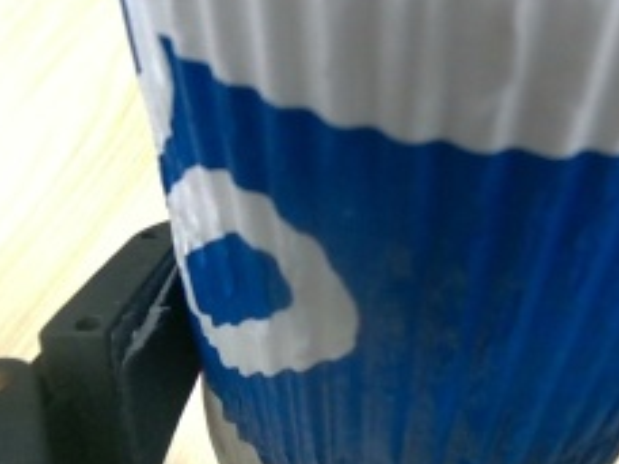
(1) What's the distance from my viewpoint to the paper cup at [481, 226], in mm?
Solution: 44 mm from the camera.
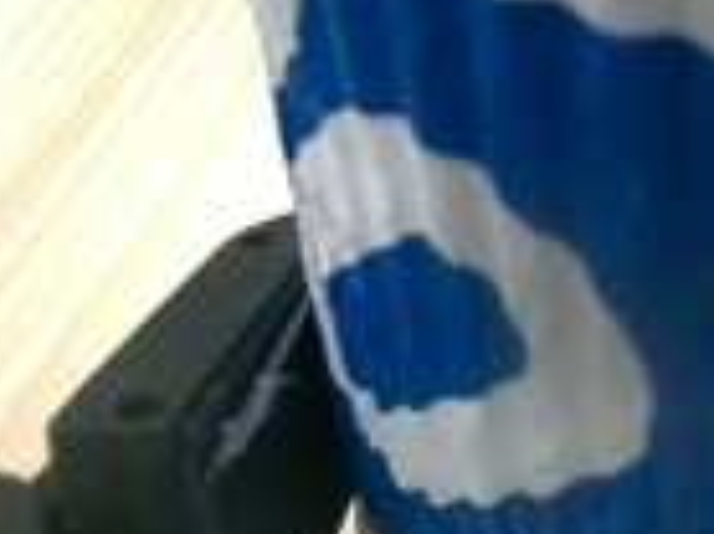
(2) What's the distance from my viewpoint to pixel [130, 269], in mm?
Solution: 259 mm from the camera.
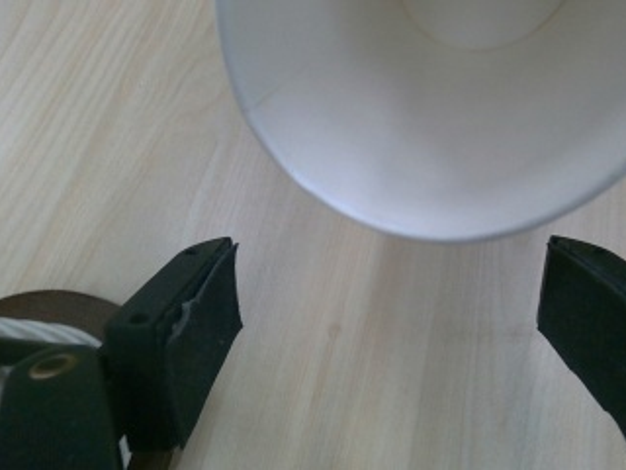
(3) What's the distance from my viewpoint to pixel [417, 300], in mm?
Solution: 193 mm from the camera.
